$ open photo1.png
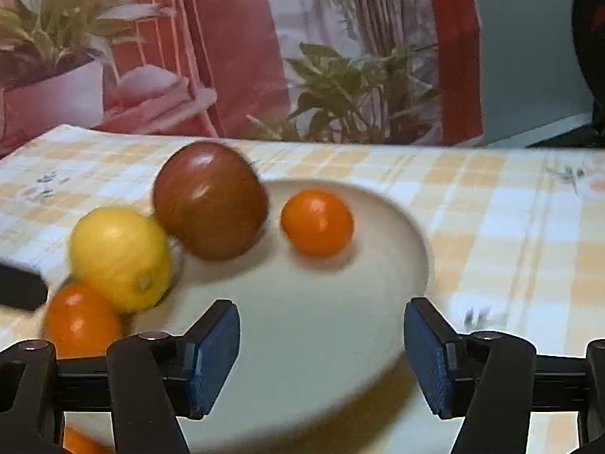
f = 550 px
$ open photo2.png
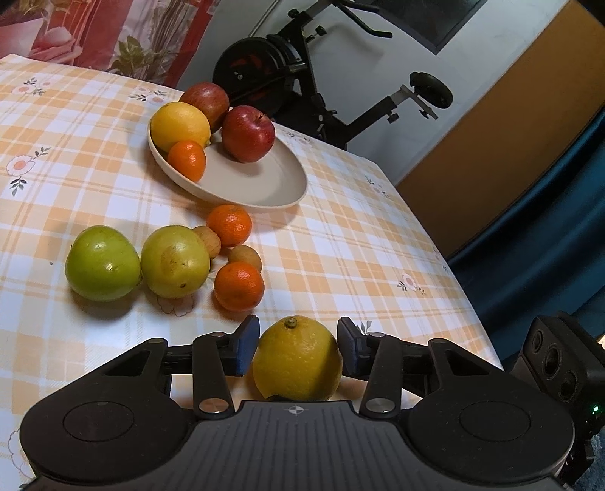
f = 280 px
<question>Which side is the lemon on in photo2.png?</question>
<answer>Left</answer>
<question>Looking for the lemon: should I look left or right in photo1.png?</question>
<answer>Left</answer>
